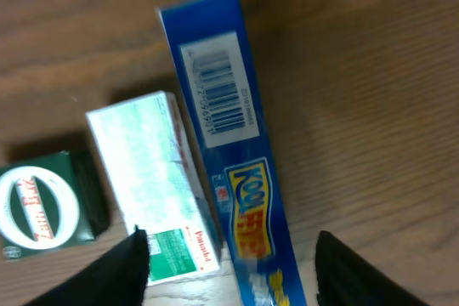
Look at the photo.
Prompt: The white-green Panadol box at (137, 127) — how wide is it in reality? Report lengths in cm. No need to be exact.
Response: 5 centimetres

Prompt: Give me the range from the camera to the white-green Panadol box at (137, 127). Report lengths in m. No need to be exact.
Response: 0.17 metres

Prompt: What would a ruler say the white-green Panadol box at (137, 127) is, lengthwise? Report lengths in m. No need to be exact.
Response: 0.12 metres

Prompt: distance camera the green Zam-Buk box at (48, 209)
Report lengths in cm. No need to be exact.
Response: 18 centimetres

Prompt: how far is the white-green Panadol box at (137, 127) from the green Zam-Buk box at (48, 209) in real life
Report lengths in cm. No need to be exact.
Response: 8 centimetres

